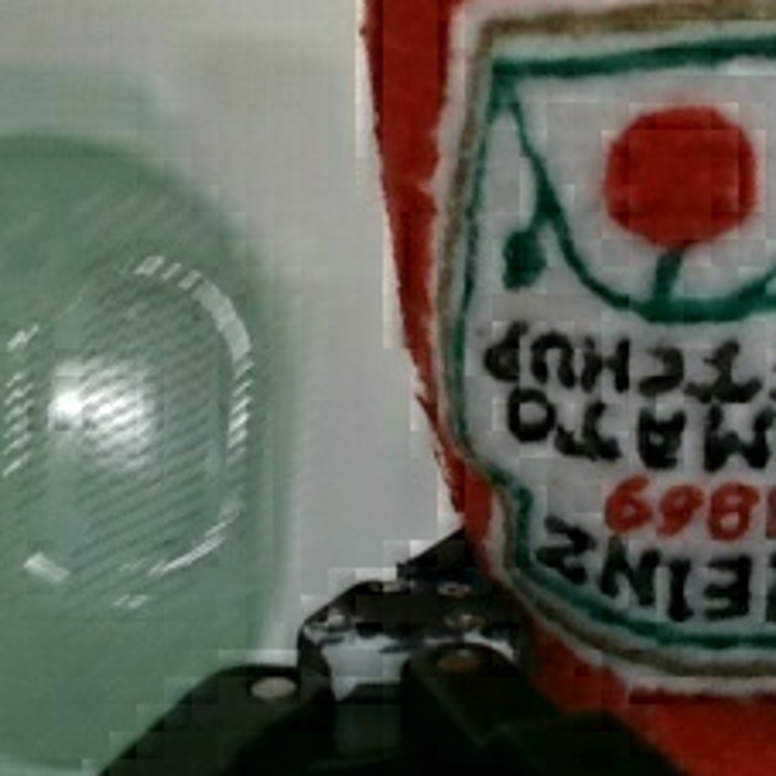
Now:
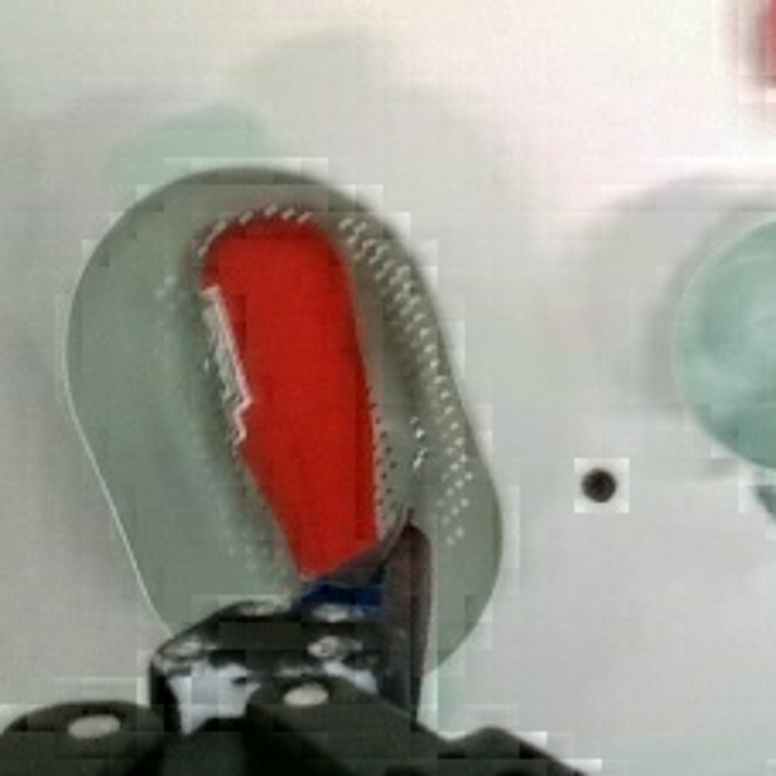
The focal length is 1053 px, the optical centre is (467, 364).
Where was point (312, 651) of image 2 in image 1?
on the gripper
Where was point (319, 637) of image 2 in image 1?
on the gripper
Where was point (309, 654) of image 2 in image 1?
on the gripper
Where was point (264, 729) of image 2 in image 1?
on the gripper
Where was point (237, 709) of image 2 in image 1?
on the gripper
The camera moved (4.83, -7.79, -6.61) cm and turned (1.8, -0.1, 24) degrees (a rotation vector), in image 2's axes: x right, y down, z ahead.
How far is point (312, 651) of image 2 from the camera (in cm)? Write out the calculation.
Same point in image 1: it moves with the camera, so can't triangulate
Estimated depth: about 11.6 cm
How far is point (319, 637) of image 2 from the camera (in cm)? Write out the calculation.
Same point in image 1: it moves with the camera, so can't triangulate
Estimated depth: about 11.9 cm
